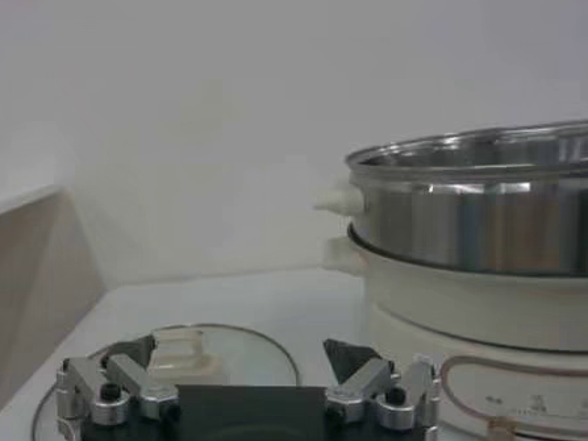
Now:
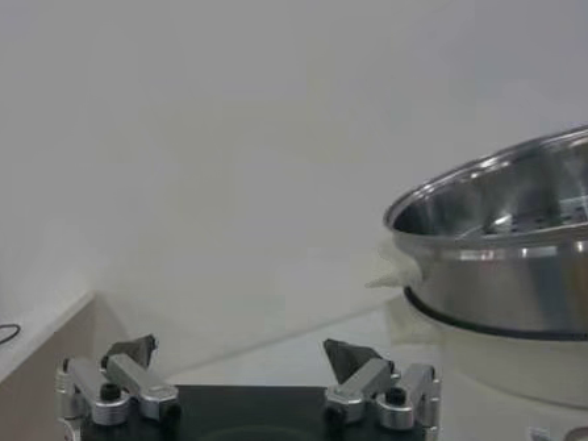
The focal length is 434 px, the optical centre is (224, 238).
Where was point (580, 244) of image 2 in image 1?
[504, 186]
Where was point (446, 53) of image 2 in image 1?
[450, 36]
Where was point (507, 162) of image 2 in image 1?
[467, 144]
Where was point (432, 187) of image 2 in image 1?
[397, 149]
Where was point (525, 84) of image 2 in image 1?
[511, 86]
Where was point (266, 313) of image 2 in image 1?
[220, 245]
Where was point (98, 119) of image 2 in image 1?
[102, 12]
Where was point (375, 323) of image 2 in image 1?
[318, 274]
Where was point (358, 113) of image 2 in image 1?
[354, 73]
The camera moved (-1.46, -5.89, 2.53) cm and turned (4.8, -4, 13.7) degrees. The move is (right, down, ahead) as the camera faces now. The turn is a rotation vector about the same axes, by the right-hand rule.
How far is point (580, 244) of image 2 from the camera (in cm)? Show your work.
Match in image 1: (504, 186)
Lens distortion: small
With the camera's turn undone = (504, 186) rotated by (-4.8, 4, -13.7) degrees = (528, 150)
Disparity in y = 150 - 244 = -94 px
Pixels from centre = 150 - 238 = -88 px
Depth = (focal length * move down - pixels from centre * move ahead) / disparity = (434 * (-5.89) - (-88) * 2.53) / (-94) = (-2556.26 - (-222.64)) / (-94) = -2333.62 / (-94) = 24.8 cm
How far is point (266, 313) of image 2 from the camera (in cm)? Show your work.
Match in image 1: (220, 245)
Lens distortion: small
With the camera's turn undone = (220, 245) rotated by (-4.8, 4, -13.7) degrees = (256, 278)
Disparity in y = 278 - 313 = -35 px
Pixels from centre = 278 - 238 = 40 px
Depth = (focal length * move down - pixels from centre * move ahead) / disparity = (434 * (-5.89) - 40 * 2.53) / (-35) = (-2556.26 - 101.2) / (-35) = -2657.46 / (-35) = 75.9 cm
